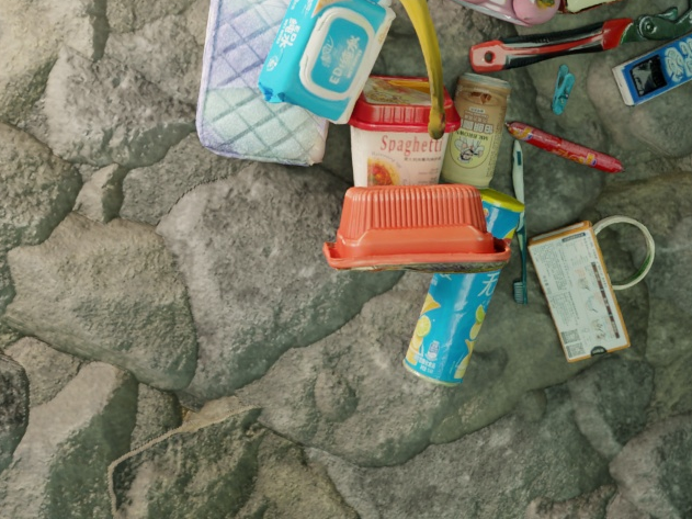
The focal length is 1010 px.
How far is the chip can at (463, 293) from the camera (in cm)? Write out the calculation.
Edge pixels: (499, 192), (428, 380)
Actual size parallel to the image plane ≈ 22.0 cm
Apparent size = √((499 − 428)² + (380 − 192)²) = 201 px
Distance from the camera = focal length × actual size / apparent size = 1010 × 22.0 / 201 = 110.5 cm
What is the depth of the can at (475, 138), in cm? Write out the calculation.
Edge pixels: (486, 75), (467, 184)
Actual size parallel to the image plane ≈ 11.9 cm
Apparent size = √((486 − 467)² + (184 − 75)²) = 111 px
Distance from the camera = focal length × actual size / apparent size = 1010 × 11.9 / 111 = 108.3 cm
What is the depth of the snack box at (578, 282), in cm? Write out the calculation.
Edge pixels: (556, 229), (599, 353)
Actual size parallel to the image plane ≈ 14.8 cm
Apparent size = √((599 − 556)² + (353 − 229)²) = 131 px
Distance from the camera = focal length × actual size / apparent size = 1010 × 14.8 / 131 = 114.1 cm
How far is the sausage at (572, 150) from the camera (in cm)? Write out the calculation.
Edge pixels: (506, 126), (622, 170)
Actual size parallel to the image plane ≈ 13.9 cm
Apparent size = √((622 − 506)² + (170 − 126)²) = 124 px
Distance from the camera = focal length × actual size / apparent size = 1010 × 13.9 / 124 = 113.2 cm
